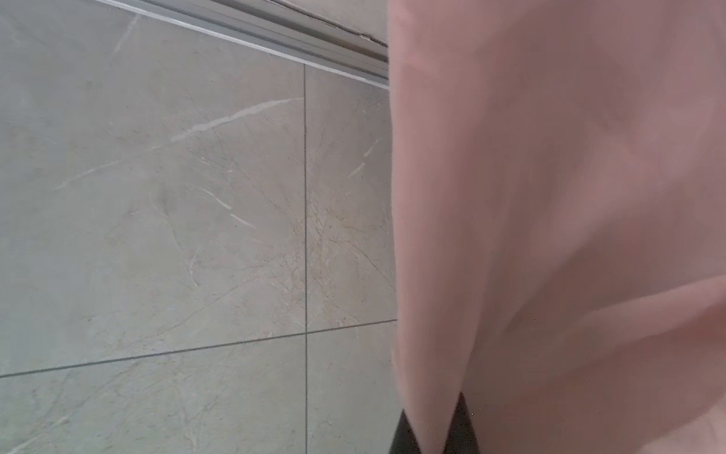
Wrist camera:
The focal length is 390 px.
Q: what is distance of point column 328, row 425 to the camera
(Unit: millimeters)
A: It's about 399 millimeters away.
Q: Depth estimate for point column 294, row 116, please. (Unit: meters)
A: 0.422 meters or so.
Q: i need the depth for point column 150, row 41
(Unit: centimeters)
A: About 36.6 centimeters.
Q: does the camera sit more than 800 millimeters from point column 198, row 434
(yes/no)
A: No
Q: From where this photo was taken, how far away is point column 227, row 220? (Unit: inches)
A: Somewhere near 14.9 inches.
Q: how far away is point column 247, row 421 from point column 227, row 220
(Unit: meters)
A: 0.162 meters or so.
